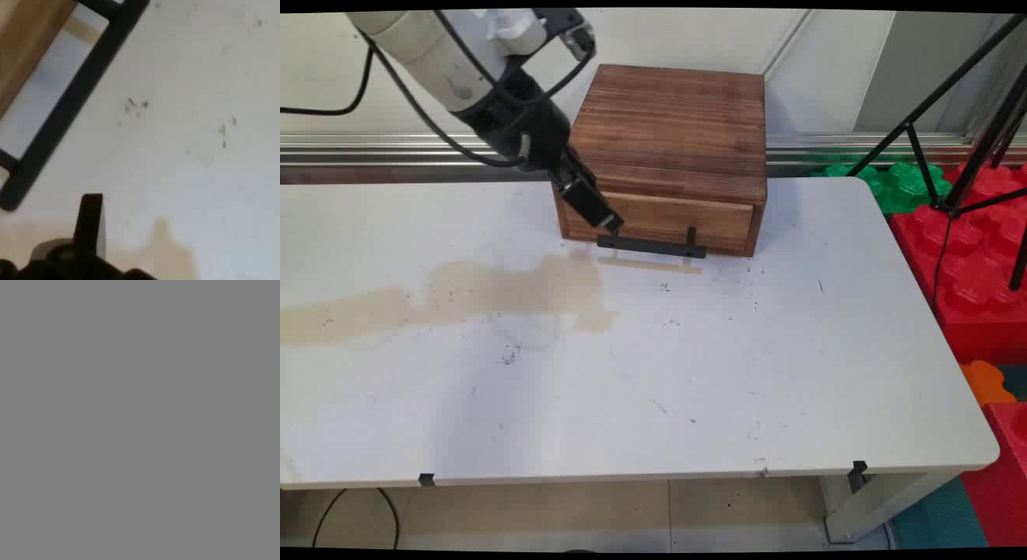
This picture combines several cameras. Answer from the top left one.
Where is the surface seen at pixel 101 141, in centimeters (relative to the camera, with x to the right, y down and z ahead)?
(-3.0, 0.1, 44.0)

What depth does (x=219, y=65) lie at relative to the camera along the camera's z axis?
17.88 inches

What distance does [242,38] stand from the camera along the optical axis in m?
0.46

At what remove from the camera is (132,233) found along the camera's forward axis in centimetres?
42.7

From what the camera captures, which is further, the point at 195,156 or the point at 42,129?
the point at 195,156

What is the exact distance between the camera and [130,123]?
0.44 meters

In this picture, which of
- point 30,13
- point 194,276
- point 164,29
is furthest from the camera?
point 164,29

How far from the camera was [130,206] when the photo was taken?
16.97 inches

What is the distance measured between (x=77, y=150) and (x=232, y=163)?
118 mm

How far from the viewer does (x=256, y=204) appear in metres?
0.43

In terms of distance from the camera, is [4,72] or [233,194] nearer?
[4,72]

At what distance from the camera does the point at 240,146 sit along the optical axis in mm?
442

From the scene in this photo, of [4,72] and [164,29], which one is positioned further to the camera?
[164,29]

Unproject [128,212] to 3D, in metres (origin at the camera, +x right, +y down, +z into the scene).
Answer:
(-0.009, 0.054, 0.430)

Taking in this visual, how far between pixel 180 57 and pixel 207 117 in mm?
53

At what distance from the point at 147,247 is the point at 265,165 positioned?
0.11 metres

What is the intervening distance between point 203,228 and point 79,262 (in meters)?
0.31

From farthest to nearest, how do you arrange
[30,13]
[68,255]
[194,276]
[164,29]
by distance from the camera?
[164,29], [194,276], [30,13], [68,255]

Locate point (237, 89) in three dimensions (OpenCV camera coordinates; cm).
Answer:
(7.7, -4.0, 45.1)

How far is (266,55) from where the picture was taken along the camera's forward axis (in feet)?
1.50

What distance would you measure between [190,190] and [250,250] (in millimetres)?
60

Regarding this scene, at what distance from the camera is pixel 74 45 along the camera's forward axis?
0.45 m

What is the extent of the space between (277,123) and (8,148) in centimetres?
20.7
